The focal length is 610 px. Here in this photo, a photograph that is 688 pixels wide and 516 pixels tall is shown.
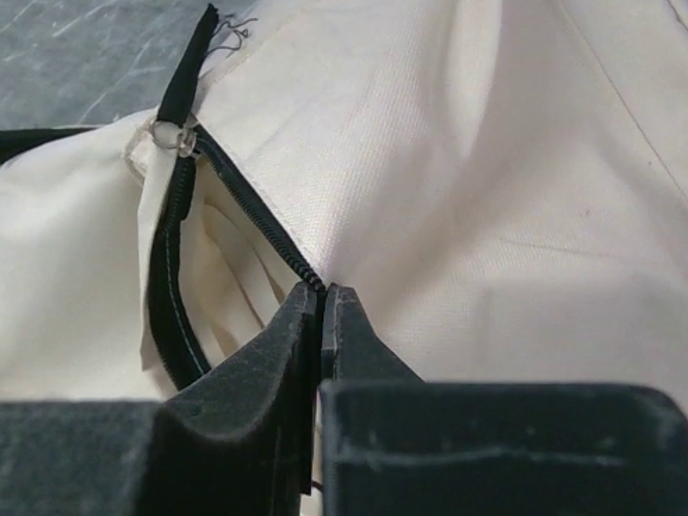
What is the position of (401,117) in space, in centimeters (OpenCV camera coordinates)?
(1.8, -4.5, 19.3)

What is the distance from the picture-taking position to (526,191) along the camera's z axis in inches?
9.16

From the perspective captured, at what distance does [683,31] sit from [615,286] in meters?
0.108

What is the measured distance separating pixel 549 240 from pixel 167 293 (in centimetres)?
14.3

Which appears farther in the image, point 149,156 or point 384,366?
point 149,156

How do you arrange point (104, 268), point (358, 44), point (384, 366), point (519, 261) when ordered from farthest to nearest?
point (104, 268)
point (519, 261)
point (358, 44)
point (384, 366)

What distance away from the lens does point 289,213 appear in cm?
18.5

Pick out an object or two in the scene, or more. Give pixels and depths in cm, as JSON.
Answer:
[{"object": "soft cream fabric student bag", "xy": [505, 157], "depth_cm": 22.8}]

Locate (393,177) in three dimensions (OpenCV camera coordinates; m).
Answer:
(0.016, -0.026, 0.192)

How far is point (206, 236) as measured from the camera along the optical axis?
0.236m

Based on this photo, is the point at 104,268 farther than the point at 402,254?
Yes

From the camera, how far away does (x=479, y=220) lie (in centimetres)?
22.7

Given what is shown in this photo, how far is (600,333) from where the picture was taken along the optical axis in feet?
0.721

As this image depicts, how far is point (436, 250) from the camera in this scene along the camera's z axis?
0.722 feet

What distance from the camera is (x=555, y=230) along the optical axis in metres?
0.230

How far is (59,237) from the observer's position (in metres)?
0.248

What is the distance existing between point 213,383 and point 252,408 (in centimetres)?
1.3

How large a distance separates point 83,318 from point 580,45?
0.237 metres
